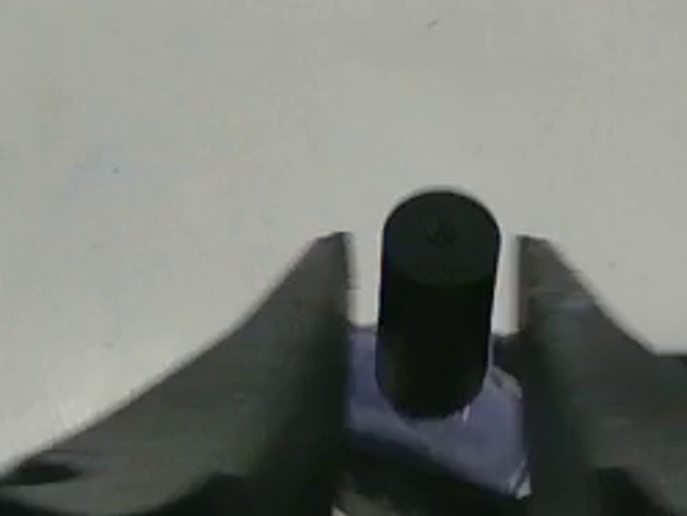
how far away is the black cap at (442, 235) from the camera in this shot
Looks like 134 mm.
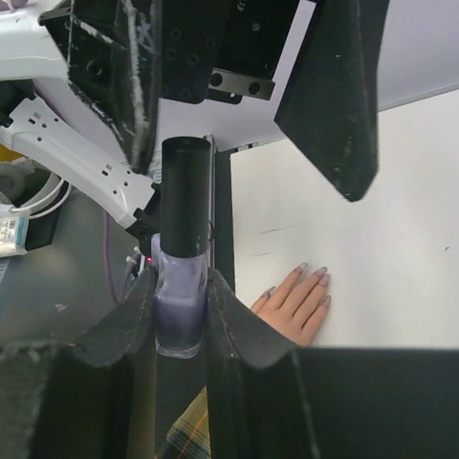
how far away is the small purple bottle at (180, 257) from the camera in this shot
Looks like 114 mm.
